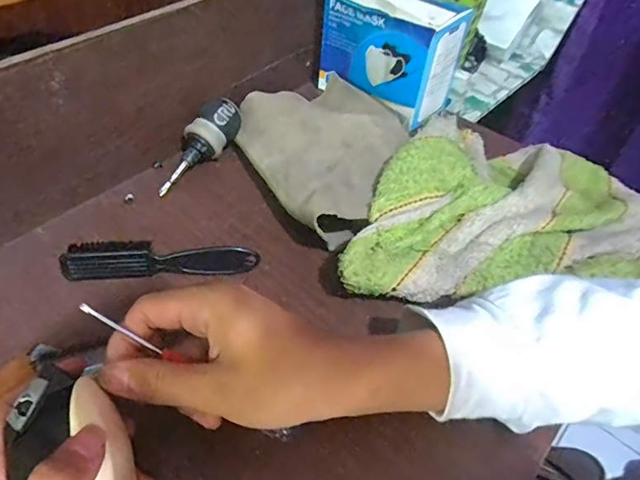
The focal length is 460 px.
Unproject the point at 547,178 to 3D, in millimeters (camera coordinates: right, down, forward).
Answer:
(186, -51, 400)

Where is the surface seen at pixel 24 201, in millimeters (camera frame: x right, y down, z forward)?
(-231, -30, 345)

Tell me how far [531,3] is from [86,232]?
2.117ft

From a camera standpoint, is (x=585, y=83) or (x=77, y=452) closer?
(x=77, y=452)

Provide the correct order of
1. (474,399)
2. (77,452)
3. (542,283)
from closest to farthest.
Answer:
(77,452) → (474,399) → (542,283)

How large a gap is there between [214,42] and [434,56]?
7.87 inches

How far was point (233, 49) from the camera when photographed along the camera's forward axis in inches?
17.13

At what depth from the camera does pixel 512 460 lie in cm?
27.3

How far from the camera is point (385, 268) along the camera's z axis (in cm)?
32.1

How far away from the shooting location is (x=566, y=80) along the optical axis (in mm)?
795

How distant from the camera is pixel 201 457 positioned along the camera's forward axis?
0.247 metres

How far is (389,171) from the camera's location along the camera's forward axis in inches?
14.44

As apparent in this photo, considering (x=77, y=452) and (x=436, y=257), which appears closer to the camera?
(x=77, y=452)

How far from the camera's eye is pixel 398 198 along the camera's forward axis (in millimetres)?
358

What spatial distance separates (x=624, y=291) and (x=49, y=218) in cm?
40.8

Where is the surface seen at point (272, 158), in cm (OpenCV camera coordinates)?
(-4.1, -7.0, 39.5)

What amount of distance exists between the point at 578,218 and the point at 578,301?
0.127 metres

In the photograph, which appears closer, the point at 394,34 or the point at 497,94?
the point at 394,34

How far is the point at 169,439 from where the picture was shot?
250 mm

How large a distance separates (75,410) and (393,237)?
0.230 metres

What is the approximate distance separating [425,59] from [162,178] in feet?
0.864

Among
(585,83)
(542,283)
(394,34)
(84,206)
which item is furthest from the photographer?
(585,83)

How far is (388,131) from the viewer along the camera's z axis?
1.402ft
